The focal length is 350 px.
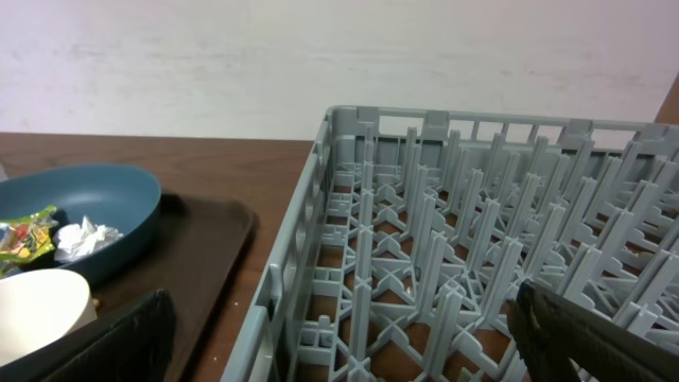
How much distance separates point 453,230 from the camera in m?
0.38

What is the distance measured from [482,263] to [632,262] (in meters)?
0.17

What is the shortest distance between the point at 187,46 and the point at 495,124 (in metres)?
0.49

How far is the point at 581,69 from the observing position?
552 mm

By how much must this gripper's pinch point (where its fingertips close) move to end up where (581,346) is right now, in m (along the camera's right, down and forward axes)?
(0.049, -0.004, -0.028)

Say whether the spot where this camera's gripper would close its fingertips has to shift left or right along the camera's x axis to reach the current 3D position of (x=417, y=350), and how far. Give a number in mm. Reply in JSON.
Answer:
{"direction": "right", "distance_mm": 64}

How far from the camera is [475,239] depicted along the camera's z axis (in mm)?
311

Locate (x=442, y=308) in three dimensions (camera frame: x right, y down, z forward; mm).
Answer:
(63, 71, 204)

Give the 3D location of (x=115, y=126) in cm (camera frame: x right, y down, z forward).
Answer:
(-38.8, -11.0, 60.0)

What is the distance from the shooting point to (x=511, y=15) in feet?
1.68

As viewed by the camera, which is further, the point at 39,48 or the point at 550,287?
the point at 39,48

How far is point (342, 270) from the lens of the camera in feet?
1.05

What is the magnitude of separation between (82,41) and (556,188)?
0.70 metres

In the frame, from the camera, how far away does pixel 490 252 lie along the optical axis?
347 mm

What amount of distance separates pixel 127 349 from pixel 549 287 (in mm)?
338

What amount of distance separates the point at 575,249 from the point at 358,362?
10.56 inches

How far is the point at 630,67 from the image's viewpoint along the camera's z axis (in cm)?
54.9

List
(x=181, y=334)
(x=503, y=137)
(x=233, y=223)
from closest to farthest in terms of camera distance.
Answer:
(x=181, y=334), (x=233, y=223), (x=503, y=137)

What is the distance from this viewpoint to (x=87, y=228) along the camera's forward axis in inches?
12.36

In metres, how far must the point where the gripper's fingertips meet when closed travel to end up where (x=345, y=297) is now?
0.21

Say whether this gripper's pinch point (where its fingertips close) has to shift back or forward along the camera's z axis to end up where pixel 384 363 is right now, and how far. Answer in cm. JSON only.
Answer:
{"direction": "forward", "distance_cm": 16.1}

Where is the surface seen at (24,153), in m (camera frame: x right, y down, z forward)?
(-0.493, -0.057, 0.540)

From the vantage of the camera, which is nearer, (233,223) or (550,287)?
(550,287)

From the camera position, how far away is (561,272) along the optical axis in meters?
0.33

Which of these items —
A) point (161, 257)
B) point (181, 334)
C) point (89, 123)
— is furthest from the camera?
point (89, 123)

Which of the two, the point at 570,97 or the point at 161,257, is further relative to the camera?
the point at 570,97

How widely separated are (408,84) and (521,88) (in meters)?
0.19
